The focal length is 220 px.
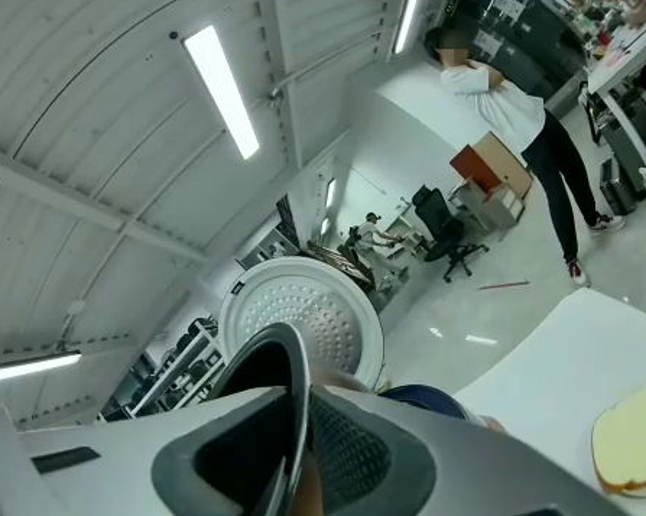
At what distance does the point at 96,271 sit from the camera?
151.7 centimetres

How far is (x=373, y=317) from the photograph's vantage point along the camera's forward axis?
11.19 inches

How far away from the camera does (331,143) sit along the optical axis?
11.812ft

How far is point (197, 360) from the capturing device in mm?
2578

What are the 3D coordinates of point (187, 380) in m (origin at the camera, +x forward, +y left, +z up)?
(2.488, 1.935, -1.756)

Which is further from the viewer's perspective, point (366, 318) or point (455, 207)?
point (455, 207)

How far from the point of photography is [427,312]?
8.005ft

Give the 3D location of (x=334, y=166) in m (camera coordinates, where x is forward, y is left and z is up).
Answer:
(4.772, -0.278, 2.044)

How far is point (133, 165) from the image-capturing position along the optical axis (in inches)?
53.37

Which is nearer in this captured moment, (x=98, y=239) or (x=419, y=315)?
(x=98, y=239)

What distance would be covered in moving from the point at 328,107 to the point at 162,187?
259.4 cm

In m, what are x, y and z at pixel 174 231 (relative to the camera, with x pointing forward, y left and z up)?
(2.330, 1.815, 0.352)

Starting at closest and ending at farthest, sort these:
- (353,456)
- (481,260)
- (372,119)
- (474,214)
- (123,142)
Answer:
(353,456) → (123,142) → (481,260) → (474,214) → (372,119)

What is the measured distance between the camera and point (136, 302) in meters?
2.44

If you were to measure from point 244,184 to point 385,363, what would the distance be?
2.95 metres

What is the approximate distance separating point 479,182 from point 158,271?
14.440ft

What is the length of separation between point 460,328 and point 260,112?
2949 mm

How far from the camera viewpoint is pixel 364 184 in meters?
4.54

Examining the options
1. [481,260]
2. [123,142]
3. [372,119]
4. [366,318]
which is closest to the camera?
[366,318]

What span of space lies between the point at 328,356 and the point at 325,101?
3489 mm

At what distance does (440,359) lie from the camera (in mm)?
1661

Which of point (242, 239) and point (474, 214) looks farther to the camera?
point (242, 239)

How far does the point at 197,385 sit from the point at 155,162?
9.083 feet
